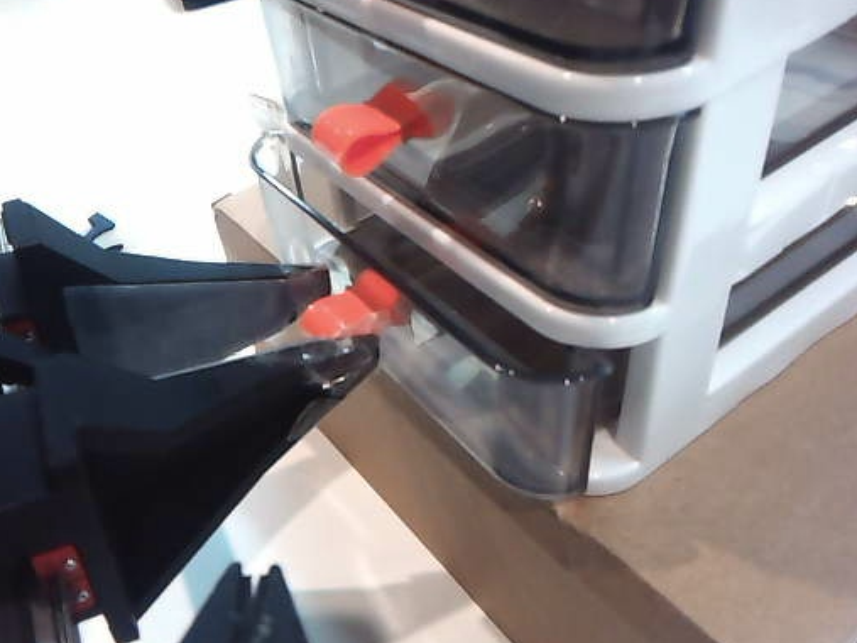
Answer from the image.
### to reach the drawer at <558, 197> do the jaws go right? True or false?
True

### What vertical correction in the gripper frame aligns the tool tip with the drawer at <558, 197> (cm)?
Up: 2.4 centimeters

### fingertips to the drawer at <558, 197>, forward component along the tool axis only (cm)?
6.7 centimeters

